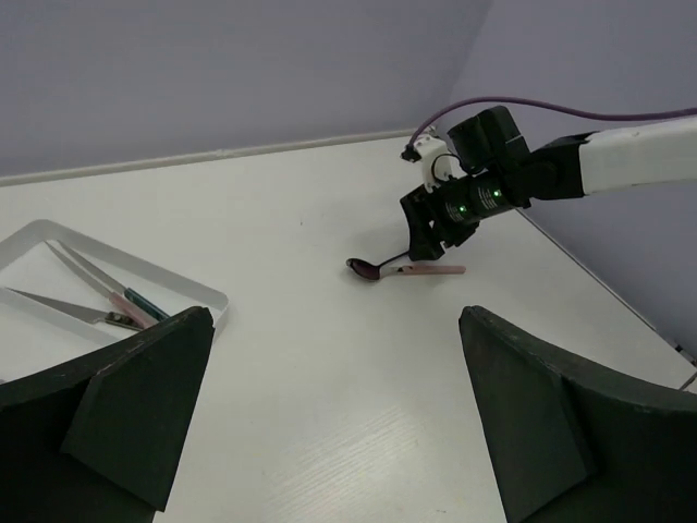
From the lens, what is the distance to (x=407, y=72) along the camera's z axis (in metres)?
0.890

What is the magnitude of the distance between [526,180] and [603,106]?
0.433 meters

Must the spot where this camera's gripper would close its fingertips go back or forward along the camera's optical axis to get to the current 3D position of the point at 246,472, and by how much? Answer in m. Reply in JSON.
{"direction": "forward", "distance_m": 0.261}

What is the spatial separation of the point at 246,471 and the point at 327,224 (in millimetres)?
391

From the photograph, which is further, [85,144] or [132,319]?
[85,144]

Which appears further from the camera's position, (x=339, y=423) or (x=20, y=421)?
(x=339, y=423)

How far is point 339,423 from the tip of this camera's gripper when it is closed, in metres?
0.355

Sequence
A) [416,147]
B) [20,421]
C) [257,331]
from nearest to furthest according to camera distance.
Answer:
[20,421] → [257,331] → [416,147]

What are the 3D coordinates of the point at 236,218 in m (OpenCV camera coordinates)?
(-0.175, -0.075, 0.649)

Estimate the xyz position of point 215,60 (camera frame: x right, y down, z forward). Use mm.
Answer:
(-212, -322, 657)

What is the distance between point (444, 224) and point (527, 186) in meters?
0.131

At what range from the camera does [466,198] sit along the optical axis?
525mm

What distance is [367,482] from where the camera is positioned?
432mm

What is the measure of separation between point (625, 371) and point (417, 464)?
1.267ft

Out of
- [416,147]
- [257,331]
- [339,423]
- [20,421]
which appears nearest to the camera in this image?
[20,421]

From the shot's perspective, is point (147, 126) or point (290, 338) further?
point (147, 126)

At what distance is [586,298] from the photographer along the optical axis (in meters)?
0.728

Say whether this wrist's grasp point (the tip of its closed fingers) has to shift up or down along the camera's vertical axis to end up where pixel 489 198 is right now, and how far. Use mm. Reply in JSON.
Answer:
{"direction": "up", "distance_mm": 97}

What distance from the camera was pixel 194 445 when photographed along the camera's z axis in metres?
0.416

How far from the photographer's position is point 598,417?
6.9 cm

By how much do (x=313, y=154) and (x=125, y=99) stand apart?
1.079 ft

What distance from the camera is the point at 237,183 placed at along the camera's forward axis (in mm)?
709

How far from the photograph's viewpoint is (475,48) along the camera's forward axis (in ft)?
3.040

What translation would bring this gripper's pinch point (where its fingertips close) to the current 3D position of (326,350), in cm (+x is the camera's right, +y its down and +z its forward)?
(-2.6, 8.6, 37.8)

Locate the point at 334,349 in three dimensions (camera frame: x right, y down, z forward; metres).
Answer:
(-0.021, 0.102, 0.532)

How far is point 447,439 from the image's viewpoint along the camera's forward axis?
19.14 inches

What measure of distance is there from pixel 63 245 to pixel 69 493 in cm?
54.6
